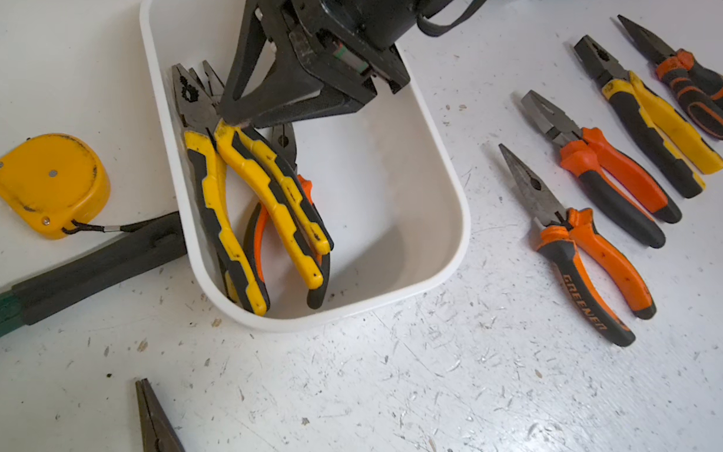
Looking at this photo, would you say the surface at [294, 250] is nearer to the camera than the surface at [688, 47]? yes
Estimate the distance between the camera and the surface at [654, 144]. I'd estimate 15.5 in.
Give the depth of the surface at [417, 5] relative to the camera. 8.2 in, roughly.
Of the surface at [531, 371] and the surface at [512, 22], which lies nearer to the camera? That's the surface at [531, 371].
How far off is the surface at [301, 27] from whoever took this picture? That's 7.9 in.
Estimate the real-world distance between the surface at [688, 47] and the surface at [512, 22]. About 8.5 in.
